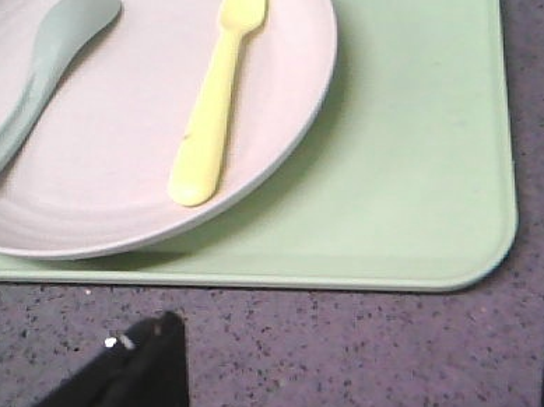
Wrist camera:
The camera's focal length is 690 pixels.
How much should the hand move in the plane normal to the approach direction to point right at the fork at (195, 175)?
Move 7.5cm left and 4.1cm down.
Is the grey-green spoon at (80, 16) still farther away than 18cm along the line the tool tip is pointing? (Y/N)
Y
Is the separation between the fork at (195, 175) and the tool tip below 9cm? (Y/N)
N
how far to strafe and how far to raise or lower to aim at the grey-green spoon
You'd go 14.9cm left and 2.0cm up.
